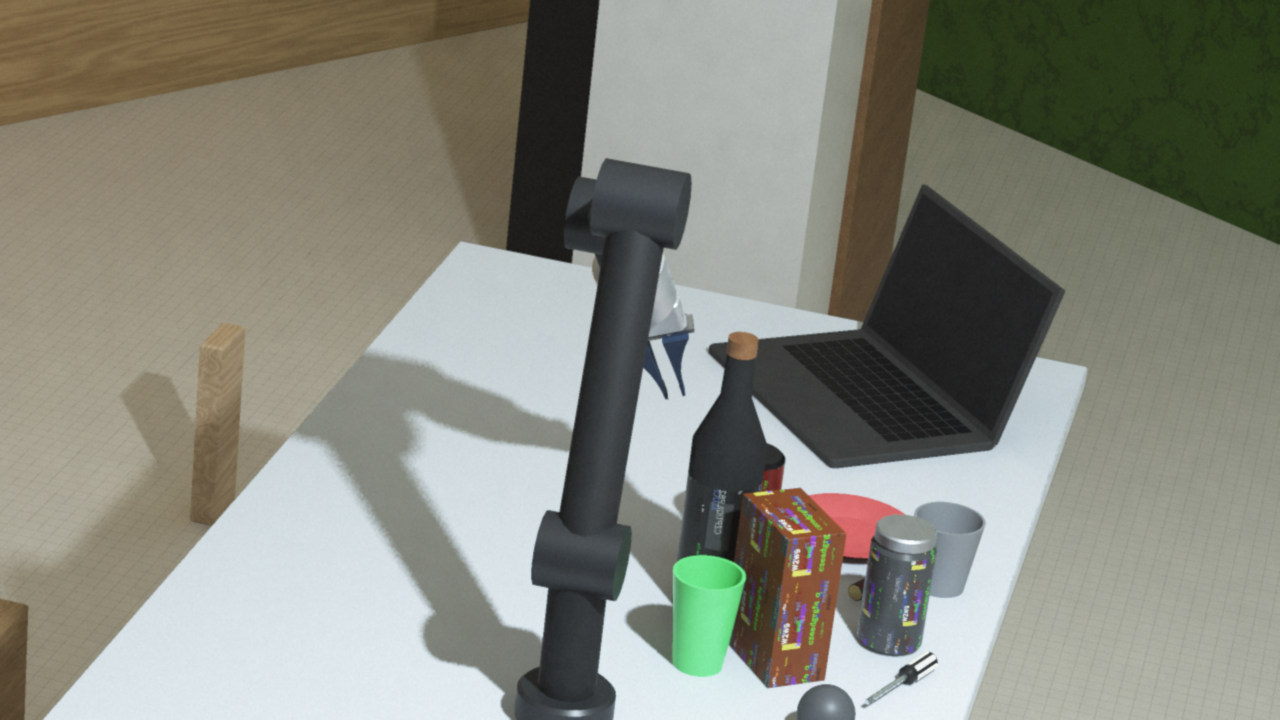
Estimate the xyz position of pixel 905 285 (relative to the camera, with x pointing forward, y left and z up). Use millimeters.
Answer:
(4019, -320, 90)

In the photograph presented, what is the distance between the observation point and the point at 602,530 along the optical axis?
3.09 metres

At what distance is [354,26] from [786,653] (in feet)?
14.06

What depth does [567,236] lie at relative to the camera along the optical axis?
3242 millimetres

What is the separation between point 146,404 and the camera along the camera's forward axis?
18.670 ft

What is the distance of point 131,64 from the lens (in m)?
6.96

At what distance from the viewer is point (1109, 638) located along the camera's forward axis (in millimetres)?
5292

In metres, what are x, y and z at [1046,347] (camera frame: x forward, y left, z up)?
(6.322, -0.770, 0.024)

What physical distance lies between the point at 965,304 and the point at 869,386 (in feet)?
0.48

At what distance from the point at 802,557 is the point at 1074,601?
2245 millimetres

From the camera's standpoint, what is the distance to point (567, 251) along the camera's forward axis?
6396 millimetres

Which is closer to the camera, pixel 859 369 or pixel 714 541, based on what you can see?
pixel 714 541

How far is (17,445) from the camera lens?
18.047 feet

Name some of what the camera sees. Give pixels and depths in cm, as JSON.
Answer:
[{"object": "jar", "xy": [897, 585], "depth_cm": 332.5}, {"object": "box", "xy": [786, 586], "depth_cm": 323.3}]

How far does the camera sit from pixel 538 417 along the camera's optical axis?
3783mm

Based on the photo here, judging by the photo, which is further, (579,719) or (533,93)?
(533,93)

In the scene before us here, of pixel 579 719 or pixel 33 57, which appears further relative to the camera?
pixel 33 57

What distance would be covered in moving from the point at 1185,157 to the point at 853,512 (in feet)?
11.84
